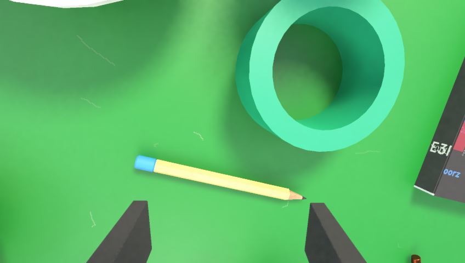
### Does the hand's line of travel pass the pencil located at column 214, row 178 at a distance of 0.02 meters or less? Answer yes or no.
no

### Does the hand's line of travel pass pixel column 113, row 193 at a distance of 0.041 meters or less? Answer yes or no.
no

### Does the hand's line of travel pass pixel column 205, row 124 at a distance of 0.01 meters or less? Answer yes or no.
no

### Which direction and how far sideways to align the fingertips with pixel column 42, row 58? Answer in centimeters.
left by 12.9

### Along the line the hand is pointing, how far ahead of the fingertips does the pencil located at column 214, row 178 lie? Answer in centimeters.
9.5

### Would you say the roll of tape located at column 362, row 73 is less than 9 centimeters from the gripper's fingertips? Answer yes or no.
no

